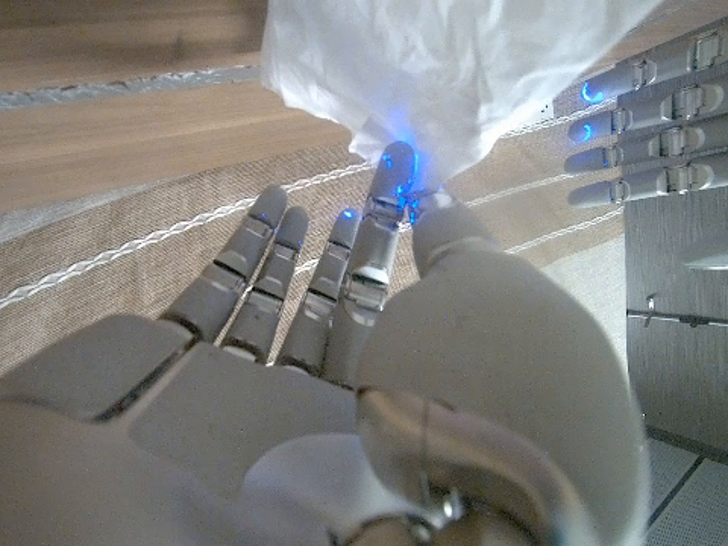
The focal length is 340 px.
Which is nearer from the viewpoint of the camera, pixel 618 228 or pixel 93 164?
pixel 93 164

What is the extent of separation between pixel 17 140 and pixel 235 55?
14.1 centimetres

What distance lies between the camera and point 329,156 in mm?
503

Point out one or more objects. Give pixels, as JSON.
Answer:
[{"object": "tissue", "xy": [440, 61]}]

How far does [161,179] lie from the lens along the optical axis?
1.252 feet

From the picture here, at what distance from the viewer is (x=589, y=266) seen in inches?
30.18

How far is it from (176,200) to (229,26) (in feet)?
1.008

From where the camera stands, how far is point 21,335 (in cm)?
32.8

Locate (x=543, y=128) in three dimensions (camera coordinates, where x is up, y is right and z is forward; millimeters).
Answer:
(252, 334, 701)

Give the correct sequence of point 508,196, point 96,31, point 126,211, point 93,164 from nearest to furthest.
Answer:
point 96,31
point 93,164
point 126,211
point 508,196

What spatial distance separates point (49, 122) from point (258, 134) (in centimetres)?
18.1

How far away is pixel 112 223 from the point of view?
0.368m

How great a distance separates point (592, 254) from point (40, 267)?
3.056 ft

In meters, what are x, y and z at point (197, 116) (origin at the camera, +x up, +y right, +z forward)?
(0.105, -0.121, 0.236)

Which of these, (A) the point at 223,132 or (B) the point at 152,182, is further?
(B) the point at 152,182

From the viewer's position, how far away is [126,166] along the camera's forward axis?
29.0cm

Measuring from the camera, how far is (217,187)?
1.404ft

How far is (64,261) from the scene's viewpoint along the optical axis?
0.346m
